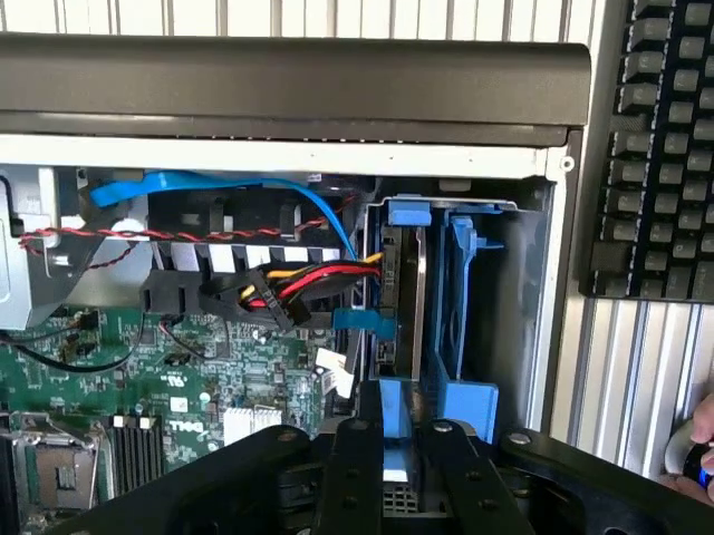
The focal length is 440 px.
the spot at pixel <580, 426> depth (millimetres):
356
measured depth of the disk near <407, 323> (millimetres):
185
d(the disk near <407, 323>, the spot at pixel <669, 147>) (millimetres):
228
the spot at pixel <378, 259> depth from viewpoint (millimetres):
174
